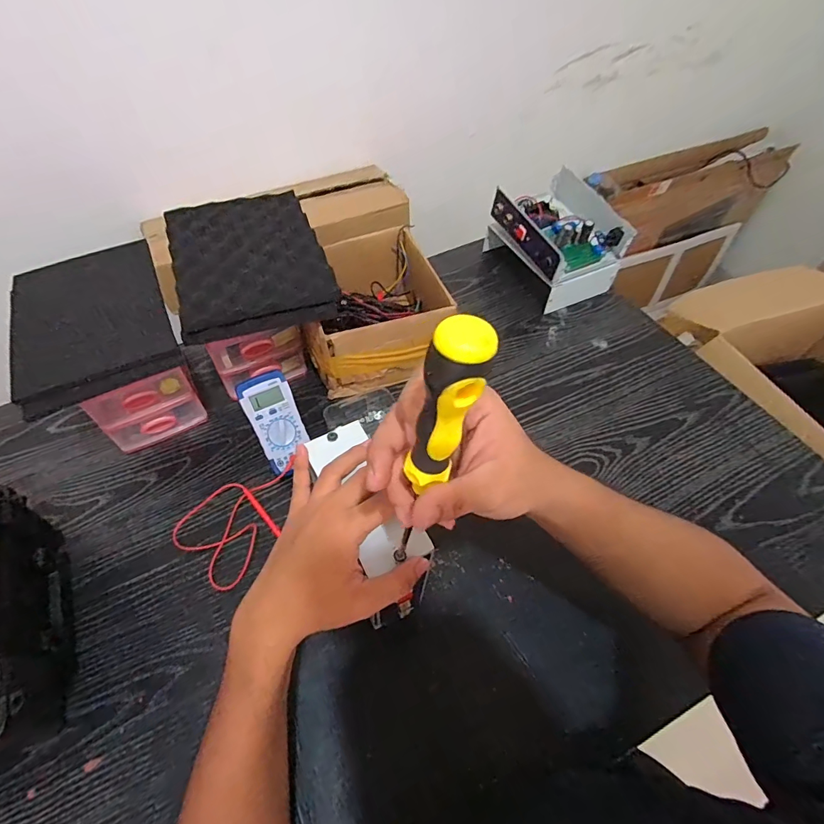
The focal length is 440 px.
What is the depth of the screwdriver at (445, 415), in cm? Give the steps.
Opposite edges: (477, 315), (413, 492)
Physical size across the line of sight ≈ 10.9 cm
Size in the image = sqrt((477 - 413)^2 + (492 - 315)^2) = 188 px
Distance from the camera = focal length * physical size / size in the image = 440 * 10.9 / 188 = 25.5 cm
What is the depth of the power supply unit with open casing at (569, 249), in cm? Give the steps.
Opposite edges: (497, 188), (600, 295)
Physical size across the line of sight ≈ 26.8 cm
Size in the image = sqrt((600 - 497)^2 + (295 - 188)^2) = 149 px
Distance from the camera = focal length * physical size / size in the image = 440 * 26.8 / 149 = 79.1 cm
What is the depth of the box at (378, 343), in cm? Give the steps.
Opposite edges: (307, 346), (454, 300)
Physical size across the line of sight ≈ 24.6 cm
Size in the image = sqrt((454 - 307)^2 + (346 - 300)^2) = 154 px
Distance from the camera = focal length * physical size / size in the image = 440 * 24.6 / 154 = 70.3 cm
